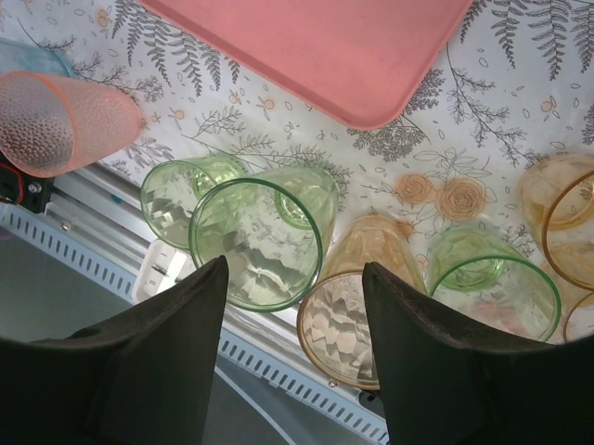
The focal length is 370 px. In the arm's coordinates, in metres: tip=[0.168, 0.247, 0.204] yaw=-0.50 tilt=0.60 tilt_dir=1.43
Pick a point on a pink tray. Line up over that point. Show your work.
Pink tray: pixel (355, 57)
Spot straight below the gripper: (319, 225)
Error right in the picture ≈ 0.003 m
Error up in the picture ≈ 0.099 m
Picture right, in the arm's axes = (cos(yaw), sin(yaw)) = (cos(-0.50), sin(-0.50)) = (0.878, -0.479)
Picture up, in the arm's axes = (-sin(yaw), cos(yaw)) = (0.479, 0.878)
Move = error right · picture right + error up · picture up = 0.003 · (0.878, -0.479) + 0.099 · (0.479, 0.878) = (0.050, 0.085) m
New position = tip + move = (0.168, 0.247) + (0.050, 0.085) = (0.218, 0.332) m
Distance to move = √(0.050² + 0.085²) = 0.099 m
Lined up already (within 0.02 m)? 0.099 ≥ 0.02, so no
